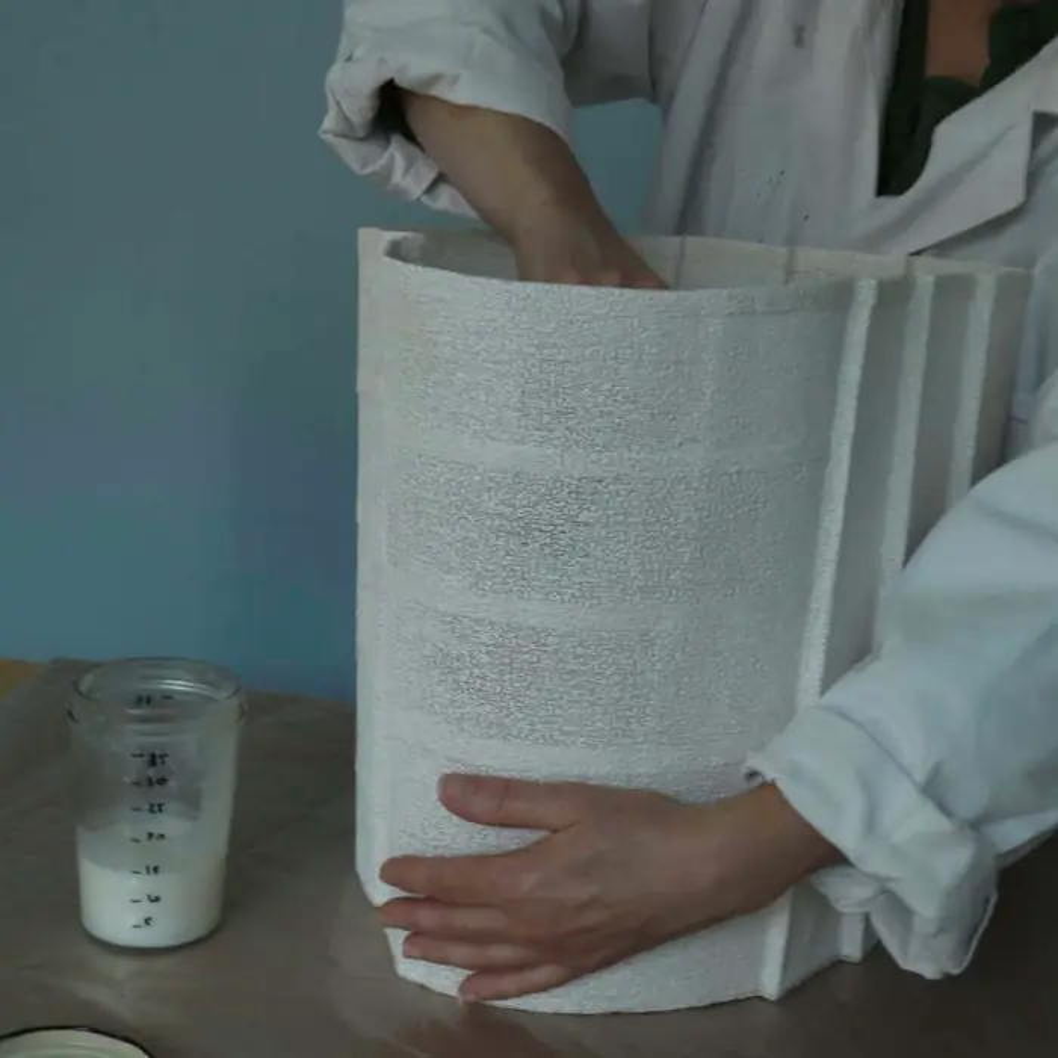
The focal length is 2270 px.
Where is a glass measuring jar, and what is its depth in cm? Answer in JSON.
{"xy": [153, 798], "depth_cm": 105.1}
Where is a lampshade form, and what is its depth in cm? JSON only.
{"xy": [647, 534], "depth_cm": 96.7}
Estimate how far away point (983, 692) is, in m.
0.972
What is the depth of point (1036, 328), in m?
1.144
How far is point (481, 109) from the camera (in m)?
1.095
